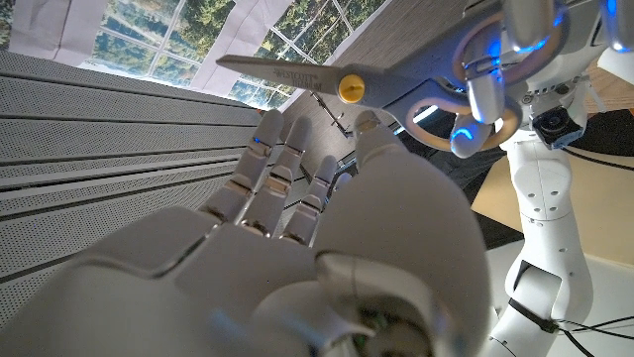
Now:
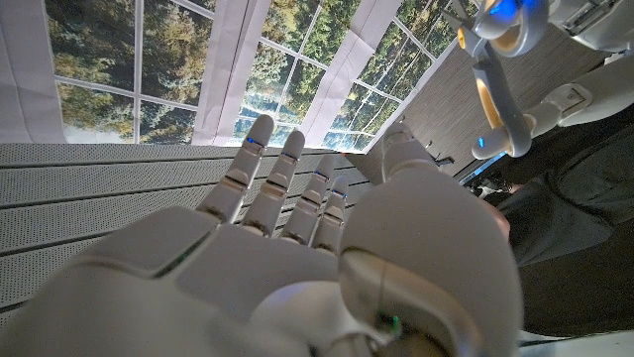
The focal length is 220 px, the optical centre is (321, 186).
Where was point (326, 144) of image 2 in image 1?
[235, 94]
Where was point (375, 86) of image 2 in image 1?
[293, 42]
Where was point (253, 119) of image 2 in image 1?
[127, 38]
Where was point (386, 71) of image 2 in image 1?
[306, 28]
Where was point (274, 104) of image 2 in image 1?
[162, 26]
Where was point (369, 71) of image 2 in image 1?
[288, 22]
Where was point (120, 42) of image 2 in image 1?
out of view
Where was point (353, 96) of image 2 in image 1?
[268, 46]
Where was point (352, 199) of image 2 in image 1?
hidden
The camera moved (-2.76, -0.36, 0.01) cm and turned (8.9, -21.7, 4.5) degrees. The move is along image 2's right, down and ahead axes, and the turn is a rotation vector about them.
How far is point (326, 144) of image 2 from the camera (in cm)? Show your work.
Match in image 1: (235, 94)
Lens distortion: small, but non-square pixels can throw off triangulation
Depth by eye ~ 94.7 cm
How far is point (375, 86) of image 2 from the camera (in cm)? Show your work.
Match in image 1: (293, 42)
Lens distortion: small, but non-square pixels can throw off triangulation
Depth by eye ~ 86.9 cm
